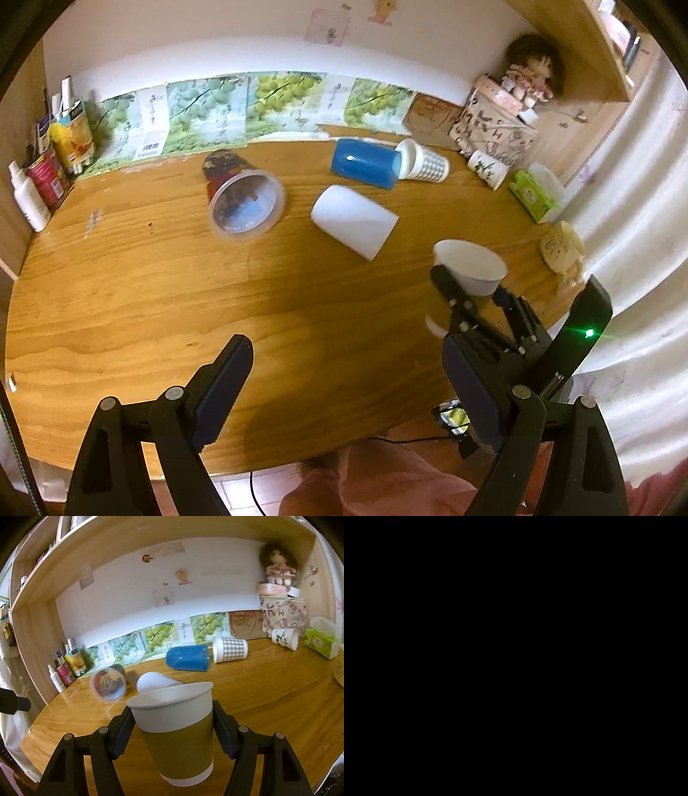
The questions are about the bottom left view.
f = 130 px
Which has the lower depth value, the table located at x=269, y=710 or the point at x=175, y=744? The point at x=175, y=744.
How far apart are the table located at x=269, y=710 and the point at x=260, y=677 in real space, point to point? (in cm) I'd say 9.3 cm.
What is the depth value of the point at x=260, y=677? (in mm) 243 mm or so.
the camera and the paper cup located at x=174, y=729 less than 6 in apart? Yes
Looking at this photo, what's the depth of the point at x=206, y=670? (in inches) I'd say 12.3 in.
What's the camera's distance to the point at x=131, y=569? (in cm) 38.6 cm.
